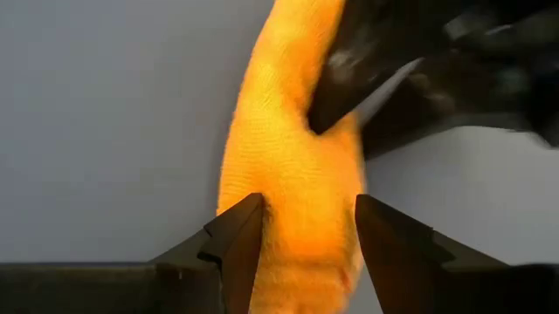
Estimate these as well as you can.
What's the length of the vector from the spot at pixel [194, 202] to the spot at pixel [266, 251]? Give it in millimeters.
roughly 41mm
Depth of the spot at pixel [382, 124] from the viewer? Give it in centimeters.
roughly 12.7cm
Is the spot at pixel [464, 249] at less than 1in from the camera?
no
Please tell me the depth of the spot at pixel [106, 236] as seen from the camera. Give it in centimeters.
roughly 11.0cm
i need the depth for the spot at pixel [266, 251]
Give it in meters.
roughly 0.108m
